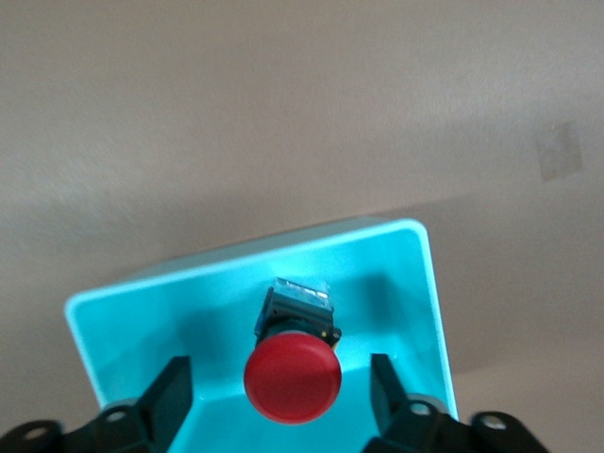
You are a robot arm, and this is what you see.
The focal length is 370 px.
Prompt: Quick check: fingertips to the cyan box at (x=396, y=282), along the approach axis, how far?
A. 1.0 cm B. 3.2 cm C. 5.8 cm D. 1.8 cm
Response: B

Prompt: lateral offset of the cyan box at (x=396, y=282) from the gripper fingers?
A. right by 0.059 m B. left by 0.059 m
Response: A

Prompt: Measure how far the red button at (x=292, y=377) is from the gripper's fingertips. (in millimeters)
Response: 27 mm

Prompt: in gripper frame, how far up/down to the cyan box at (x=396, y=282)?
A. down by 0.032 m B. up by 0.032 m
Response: B

